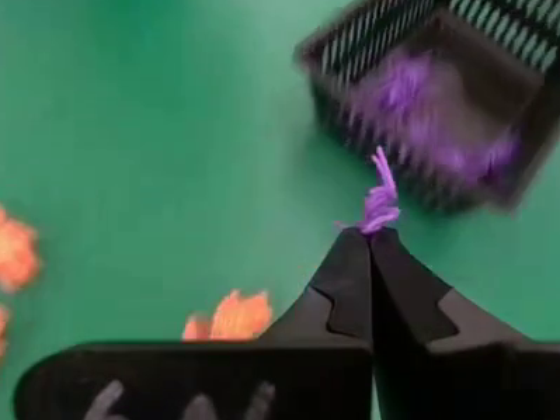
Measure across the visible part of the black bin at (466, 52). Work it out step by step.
Real span ≈ 11.1 cm
Edges: (358, 0), (559, 135)
Apparent span = √((559 − 358)² + (135 − 0)²) = 242 px
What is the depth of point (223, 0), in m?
0.28
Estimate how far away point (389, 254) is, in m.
0.09
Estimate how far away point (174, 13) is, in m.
0.27
